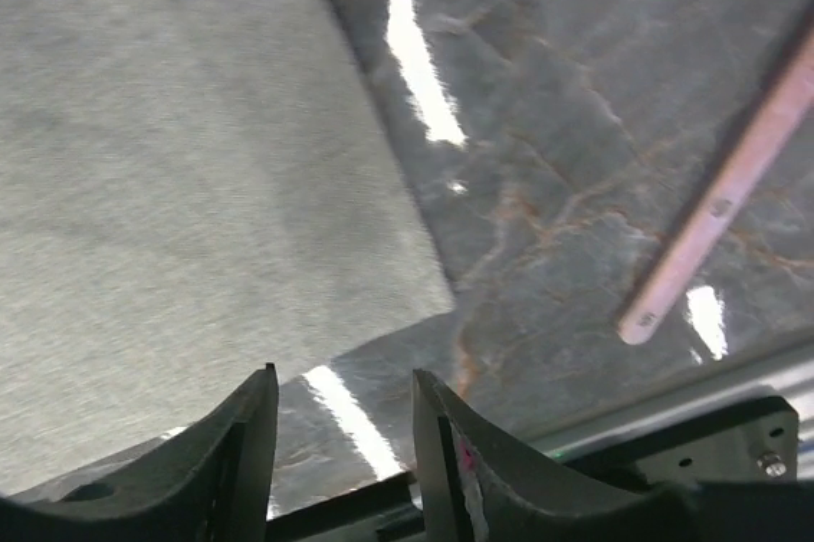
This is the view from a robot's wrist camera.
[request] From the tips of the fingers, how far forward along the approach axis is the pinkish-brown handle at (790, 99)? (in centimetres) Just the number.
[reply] 6.8
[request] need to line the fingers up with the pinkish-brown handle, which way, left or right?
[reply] right
